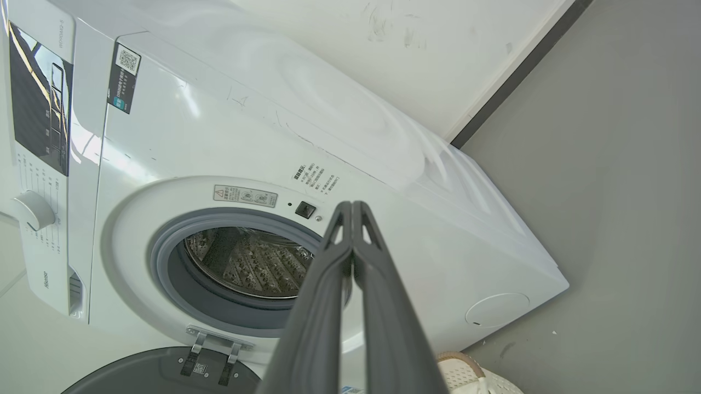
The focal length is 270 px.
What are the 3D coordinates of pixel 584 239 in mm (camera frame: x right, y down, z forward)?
(438, 84, 486)

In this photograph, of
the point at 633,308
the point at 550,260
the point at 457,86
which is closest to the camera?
the point at 633,308

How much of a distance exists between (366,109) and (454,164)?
266 mm

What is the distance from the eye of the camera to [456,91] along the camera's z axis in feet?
2.83

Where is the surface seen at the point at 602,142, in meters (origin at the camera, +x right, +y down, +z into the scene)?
(0.521, -0.108, 0.532)

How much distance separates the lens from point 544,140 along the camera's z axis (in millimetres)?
665

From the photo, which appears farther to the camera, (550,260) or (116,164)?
(550,260)

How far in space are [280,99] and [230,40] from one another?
161 millimetres

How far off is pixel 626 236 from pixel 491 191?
0.28 metres

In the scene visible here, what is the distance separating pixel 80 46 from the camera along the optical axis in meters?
0.24

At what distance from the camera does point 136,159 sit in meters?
0.31

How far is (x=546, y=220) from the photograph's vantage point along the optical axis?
57.2cm

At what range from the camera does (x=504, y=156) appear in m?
0.77

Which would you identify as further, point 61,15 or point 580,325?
point 580,325

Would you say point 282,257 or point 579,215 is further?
point 282,257

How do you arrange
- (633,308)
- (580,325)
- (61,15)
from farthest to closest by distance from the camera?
(580,325) → (633,308) → (61,15)

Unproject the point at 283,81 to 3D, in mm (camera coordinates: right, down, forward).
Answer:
(-96, -167, 398)

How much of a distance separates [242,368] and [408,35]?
37.22 inches

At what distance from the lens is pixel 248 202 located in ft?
1.19

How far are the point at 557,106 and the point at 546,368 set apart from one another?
0.60 m

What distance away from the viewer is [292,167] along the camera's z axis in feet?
1.02

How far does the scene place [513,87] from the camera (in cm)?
83.6

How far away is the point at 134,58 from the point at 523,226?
2.334 ft
